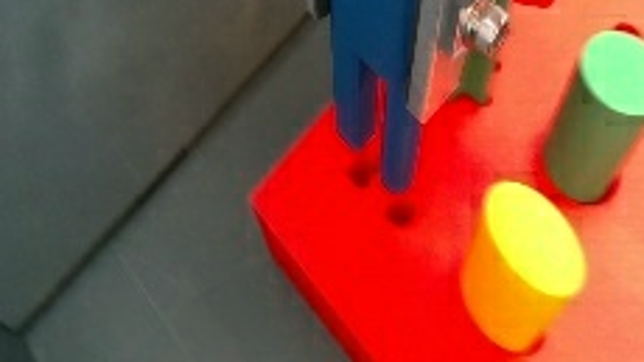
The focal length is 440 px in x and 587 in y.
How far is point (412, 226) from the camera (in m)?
0.201
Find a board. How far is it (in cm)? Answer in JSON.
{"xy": [351, 274], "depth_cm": 19.2}
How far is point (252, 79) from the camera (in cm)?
30.7
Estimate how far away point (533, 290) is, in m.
0.136
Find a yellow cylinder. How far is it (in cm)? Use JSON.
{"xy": [525, 262], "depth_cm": 13.8}
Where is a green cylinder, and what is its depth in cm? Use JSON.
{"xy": [602, 110], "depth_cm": 16.5}
